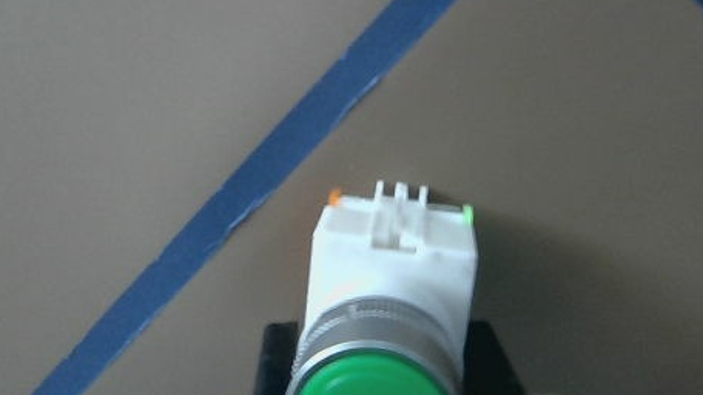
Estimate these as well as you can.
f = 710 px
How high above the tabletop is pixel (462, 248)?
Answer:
It's 32 mm up.
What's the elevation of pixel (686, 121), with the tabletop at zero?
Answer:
Its height is 0 mm.
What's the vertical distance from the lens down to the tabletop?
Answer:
The camera is at 154 mm.
